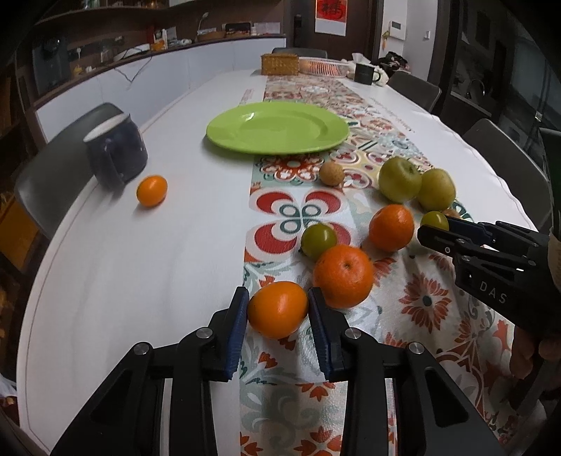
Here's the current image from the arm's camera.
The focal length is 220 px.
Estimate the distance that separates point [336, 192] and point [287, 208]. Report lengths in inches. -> Roughly 2.3 in.
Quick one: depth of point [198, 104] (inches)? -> Roughly 18.0 in.
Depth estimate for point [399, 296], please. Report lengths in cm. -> Roughly 14.6 cm.
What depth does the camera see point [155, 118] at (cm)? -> Roughly 42.1 cm.
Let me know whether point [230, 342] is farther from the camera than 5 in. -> No.
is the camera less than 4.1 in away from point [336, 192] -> No.
